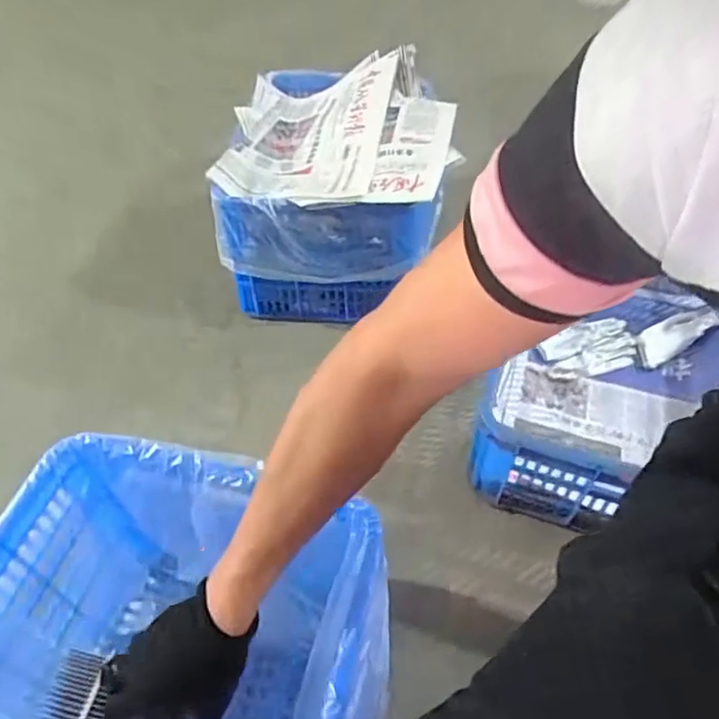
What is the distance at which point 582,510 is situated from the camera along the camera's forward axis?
777mm

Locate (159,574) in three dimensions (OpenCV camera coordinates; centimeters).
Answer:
(-26.0, 27.9, 76.5)

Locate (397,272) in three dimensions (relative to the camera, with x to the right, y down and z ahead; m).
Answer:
(0.064, -0.148, 0.996)

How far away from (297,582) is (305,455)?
0.243 m

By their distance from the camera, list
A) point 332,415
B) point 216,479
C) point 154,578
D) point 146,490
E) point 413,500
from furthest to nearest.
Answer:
point 413,500, point 154,578, point 146,490, point 216,479, point 332,415

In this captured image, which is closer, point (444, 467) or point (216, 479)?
point (216, 479)

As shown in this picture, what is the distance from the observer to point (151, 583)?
759 mm

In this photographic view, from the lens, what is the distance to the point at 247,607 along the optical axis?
17.89 inches

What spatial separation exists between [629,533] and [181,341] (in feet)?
2.848

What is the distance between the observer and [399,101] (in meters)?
1.011

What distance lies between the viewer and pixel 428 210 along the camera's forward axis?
3.010 feet

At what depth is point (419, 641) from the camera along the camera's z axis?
0.716 meters

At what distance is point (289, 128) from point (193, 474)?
0.793 meters

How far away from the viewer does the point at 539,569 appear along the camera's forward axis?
78.8 centimetres

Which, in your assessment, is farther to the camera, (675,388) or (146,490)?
(675,388)

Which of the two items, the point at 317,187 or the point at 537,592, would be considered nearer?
the point at 537,592

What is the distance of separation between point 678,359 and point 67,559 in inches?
37.96

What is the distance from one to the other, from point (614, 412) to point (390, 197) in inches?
19.35

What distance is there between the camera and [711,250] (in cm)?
22.4

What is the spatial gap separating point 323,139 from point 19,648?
87.4 cm

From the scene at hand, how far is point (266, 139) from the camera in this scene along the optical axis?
3.667 ft

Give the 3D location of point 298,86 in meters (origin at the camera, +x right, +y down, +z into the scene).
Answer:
(-0.126, -0.568, 1.222)

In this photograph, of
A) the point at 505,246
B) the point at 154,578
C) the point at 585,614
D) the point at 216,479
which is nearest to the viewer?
the point at 505,246
